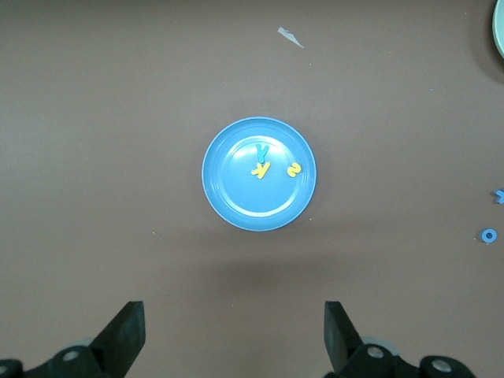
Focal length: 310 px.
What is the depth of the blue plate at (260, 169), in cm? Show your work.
True size ≈ 19.6 cm
Opposite edges: (218, 133), (299, 214)
Size in the image = √((299 - 218)² + (214 - 133)²) = 115 px
Distance = focal length × true size / size in the image = 310 × 19.6 / 115 = 52.8 cm
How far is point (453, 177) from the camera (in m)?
0.534
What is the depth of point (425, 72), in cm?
52.1
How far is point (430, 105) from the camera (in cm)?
52.5
